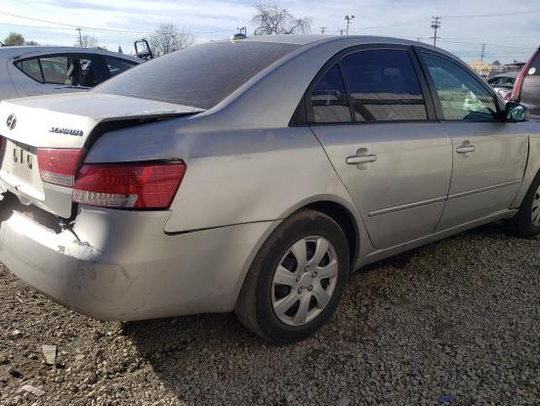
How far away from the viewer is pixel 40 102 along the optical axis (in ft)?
8.57

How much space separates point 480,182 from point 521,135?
0.69 m

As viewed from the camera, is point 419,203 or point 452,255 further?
point 452,255

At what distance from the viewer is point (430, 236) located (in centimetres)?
343

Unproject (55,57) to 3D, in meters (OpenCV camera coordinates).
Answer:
(-2.73, -1.85, 6.58)

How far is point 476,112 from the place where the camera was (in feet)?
12.1

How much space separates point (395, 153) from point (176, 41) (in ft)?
172

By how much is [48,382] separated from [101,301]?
0.59m

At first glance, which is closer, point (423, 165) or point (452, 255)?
point (423, 165)

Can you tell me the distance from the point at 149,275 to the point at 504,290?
2.48 m

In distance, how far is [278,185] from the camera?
7.75ft

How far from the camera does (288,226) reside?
2451mm

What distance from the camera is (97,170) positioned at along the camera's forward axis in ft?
6.64

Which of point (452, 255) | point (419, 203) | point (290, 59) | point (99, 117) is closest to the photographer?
point (99, 117)

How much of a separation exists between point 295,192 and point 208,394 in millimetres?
1004

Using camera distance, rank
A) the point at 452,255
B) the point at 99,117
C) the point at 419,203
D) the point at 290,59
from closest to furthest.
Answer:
the point at 99,117 → the point at 290,59 → the point at 419,203 → the point at 452,255

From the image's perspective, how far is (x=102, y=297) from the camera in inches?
81.6

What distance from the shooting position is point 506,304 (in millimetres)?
3196

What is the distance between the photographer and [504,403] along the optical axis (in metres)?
2.25

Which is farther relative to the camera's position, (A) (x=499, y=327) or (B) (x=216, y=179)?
(A) (x=499, y=327)

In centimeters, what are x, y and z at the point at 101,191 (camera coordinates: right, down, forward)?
(-66, -5, 202)

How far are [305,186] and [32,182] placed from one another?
1.25m

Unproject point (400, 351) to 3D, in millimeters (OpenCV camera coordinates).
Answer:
(683, 775, 2647)
